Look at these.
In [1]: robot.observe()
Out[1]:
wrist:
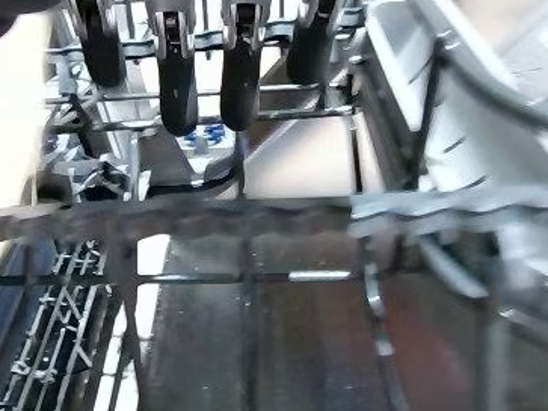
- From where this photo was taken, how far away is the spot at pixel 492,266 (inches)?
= 5.0
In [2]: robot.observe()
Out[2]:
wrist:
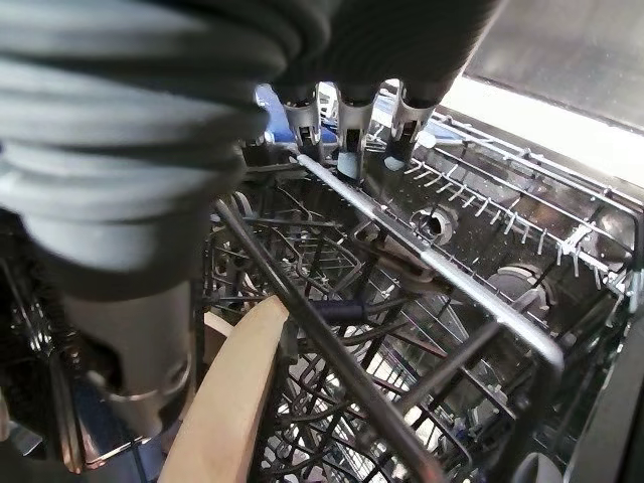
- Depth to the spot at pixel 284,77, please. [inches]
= 2.7
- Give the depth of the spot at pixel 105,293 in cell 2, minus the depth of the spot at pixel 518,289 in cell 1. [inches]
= -3.6
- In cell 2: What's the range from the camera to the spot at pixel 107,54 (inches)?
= 1.5
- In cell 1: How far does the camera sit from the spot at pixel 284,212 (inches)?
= 4.2
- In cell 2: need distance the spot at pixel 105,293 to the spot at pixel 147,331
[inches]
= 0.6
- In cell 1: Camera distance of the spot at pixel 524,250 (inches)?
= 5.7
